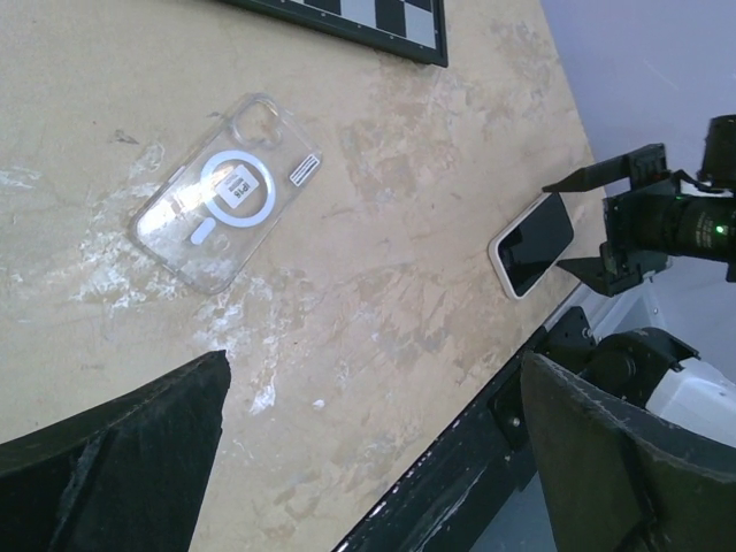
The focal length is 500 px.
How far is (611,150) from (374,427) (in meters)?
0.51

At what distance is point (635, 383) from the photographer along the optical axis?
44.0cm

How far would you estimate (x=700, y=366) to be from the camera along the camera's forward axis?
0.43 m

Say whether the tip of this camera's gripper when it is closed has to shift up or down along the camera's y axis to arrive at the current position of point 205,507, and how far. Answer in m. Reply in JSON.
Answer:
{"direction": "down", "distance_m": 0.135}

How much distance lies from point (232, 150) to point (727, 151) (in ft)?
1.28

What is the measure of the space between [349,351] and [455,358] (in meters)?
0.13

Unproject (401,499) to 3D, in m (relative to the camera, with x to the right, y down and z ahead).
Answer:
(0.031, 0.201, 0.439)

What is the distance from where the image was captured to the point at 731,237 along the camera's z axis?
380 millimetres

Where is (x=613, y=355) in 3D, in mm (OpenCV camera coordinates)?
(234, 76, 454)

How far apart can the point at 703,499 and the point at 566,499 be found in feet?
0.17

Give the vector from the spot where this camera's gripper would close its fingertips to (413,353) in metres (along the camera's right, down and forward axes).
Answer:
(0.041, 0.047, 0.314)

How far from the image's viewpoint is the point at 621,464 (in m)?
0.08

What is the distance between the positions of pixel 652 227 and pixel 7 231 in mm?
496

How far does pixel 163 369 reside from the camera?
0.34 m

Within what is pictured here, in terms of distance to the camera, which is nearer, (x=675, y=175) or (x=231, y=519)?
(x=231, y=519)

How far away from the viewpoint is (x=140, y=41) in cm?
34.5

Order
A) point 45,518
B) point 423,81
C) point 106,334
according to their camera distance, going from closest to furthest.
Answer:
1. point 45,518
2. point 106,334
3. point 423,81

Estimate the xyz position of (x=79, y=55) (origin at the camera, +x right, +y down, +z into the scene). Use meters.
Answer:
(-0.182, -0.140, 0.325)

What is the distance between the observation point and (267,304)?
38.4 centimetres

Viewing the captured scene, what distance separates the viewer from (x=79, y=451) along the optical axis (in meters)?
0.08

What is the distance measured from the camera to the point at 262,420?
376mm

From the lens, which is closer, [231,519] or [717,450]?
[717,450]

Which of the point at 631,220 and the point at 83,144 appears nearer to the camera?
the point at 83,144

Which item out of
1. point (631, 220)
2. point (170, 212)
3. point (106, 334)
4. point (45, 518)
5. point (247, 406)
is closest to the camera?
point (45, 518)

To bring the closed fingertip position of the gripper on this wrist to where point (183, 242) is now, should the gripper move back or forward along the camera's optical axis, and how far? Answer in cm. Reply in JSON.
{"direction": "forward", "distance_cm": 20.2}

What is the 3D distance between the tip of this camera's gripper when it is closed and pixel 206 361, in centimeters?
4.7
